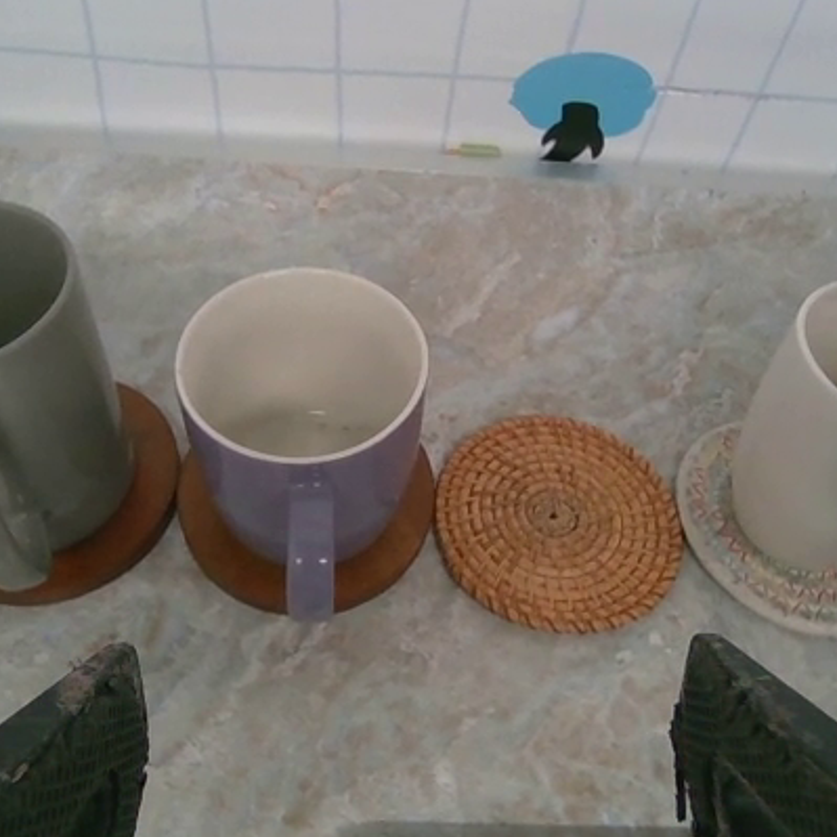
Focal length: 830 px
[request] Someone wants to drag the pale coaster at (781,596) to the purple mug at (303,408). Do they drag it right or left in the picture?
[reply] Left.
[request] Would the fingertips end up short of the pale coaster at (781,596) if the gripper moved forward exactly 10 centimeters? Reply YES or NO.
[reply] YES.
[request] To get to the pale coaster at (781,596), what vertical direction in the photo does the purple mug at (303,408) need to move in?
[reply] Down.
